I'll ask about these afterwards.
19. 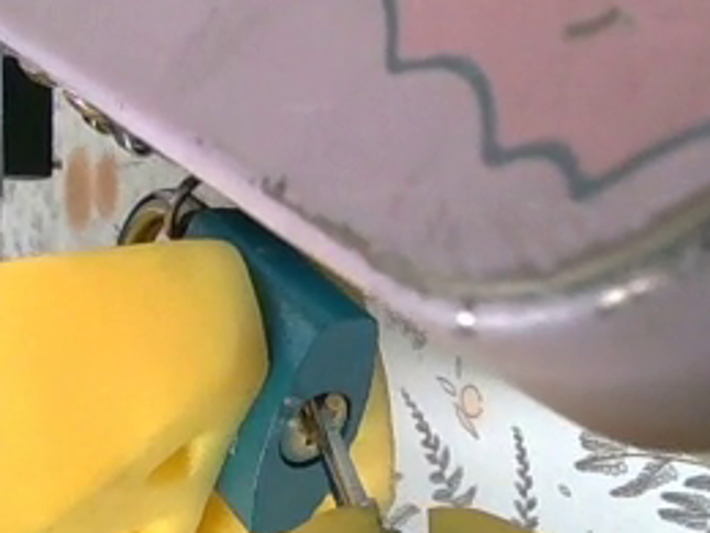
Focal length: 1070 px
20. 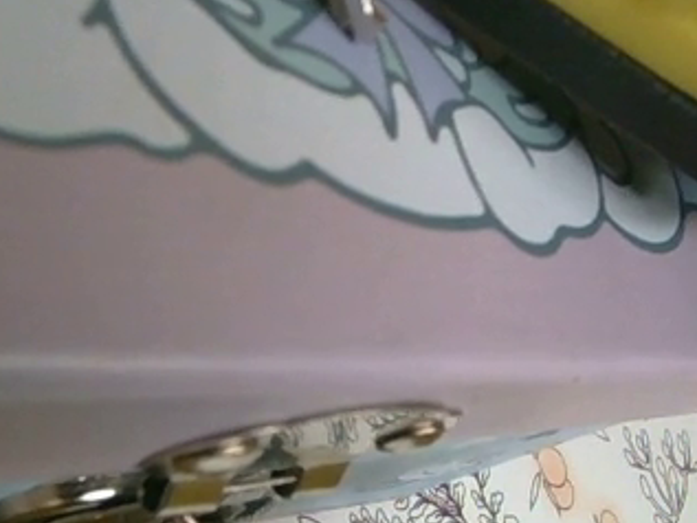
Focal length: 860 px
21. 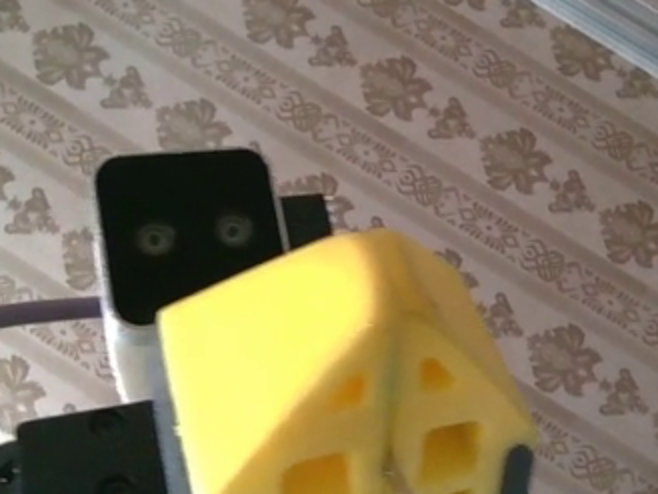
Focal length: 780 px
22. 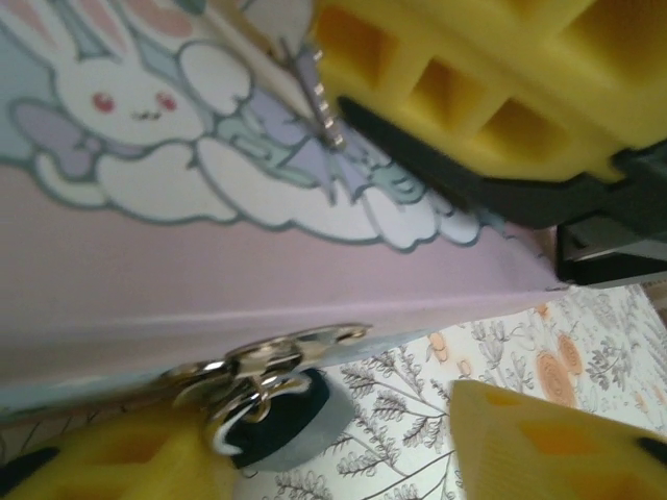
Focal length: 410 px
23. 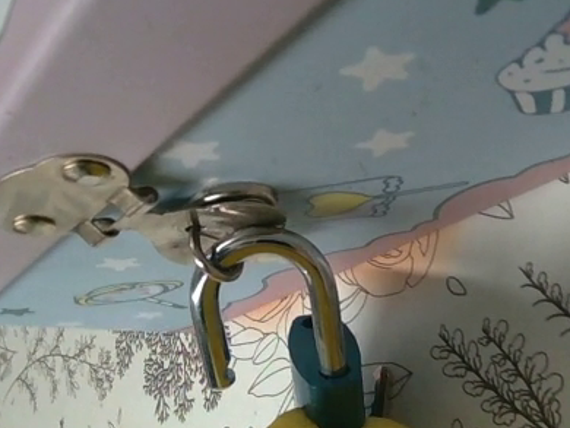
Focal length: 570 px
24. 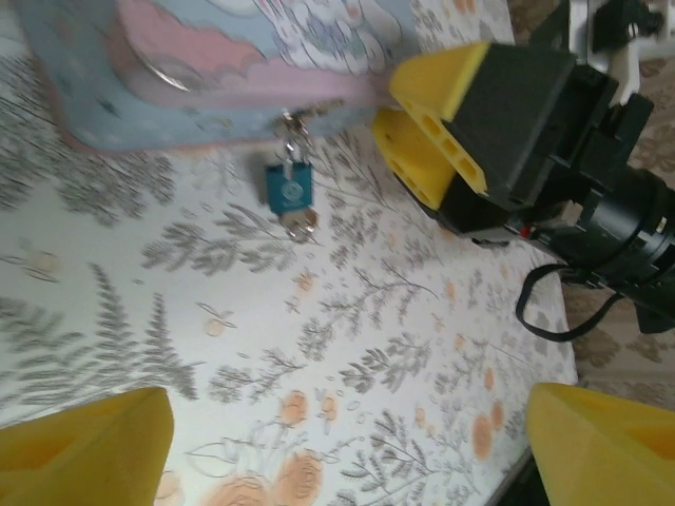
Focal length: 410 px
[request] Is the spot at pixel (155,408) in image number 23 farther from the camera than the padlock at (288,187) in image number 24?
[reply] No.
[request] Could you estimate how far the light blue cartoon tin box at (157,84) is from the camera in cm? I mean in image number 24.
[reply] About 11.5 cm.
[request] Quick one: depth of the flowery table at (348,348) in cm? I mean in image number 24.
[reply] About 26.0 cm.
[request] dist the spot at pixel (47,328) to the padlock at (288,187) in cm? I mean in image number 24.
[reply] About 12.1 cm.
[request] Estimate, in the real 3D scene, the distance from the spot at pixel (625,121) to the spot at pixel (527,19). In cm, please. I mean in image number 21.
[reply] About 14.3 cm.
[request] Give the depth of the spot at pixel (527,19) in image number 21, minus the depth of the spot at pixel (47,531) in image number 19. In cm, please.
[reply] 67.6 cm.
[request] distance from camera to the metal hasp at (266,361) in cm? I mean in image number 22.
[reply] About 6.0 cm.
